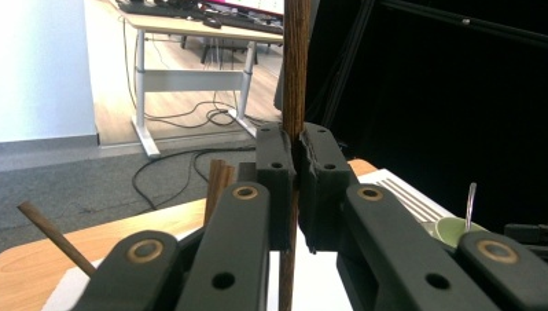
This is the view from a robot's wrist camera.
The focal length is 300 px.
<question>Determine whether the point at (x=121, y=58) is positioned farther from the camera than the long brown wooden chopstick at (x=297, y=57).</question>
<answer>yes</answer>
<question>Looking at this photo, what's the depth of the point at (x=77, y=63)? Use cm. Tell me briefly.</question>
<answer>Along the camera's viewing axis, the point at (x=77, y=63) is 140 cm out.</answer>
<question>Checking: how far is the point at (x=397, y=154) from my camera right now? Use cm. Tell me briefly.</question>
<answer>The depth of the point at (x=397, y=154) is 162 cm.</answer>
